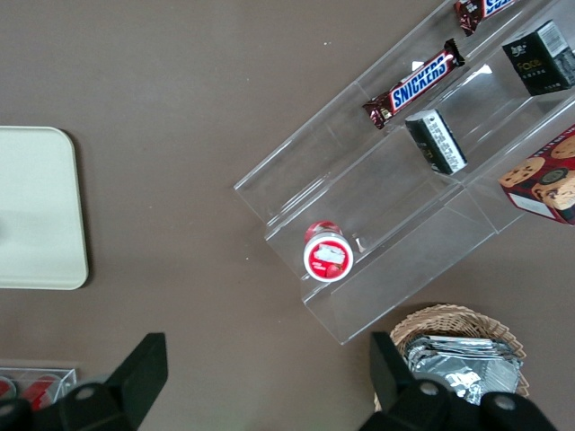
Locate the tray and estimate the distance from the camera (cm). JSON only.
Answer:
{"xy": [40, 215], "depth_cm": 55.8}

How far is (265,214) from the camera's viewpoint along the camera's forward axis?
0.55m

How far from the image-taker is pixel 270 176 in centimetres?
53.7

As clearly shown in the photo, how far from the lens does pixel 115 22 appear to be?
494 millimetres

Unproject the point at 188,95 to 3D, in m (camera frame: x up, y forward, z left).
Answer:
(0.180, 0.514, 0.154)

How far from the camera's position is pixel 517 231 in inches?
21.47

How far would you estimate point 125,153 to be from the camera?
534 mm

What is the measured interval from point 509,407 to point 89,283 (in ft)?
2.10

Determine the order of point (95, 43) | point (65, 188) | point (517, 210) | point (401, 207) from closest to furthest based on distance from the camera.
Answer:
point (517, 210) → point (401, 207) → point (95, 43) → point (65, 188)

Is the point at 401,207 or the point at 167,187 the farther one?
the point at 167,187

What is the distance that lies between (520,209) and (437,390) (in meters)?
0.37

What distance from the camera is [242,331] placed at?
59.7 cm

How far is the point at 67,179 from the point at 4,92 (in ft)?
0.50

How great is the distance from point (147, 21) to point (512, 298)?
2.341ft

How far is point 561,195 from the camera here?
302mm

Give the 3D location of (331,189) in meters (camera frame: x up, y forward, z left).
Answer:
(0.034, 0.457, -0.053)

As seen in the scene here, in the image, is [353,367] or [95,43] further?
[353,367]

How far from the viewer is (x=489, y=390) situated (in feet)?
1.79
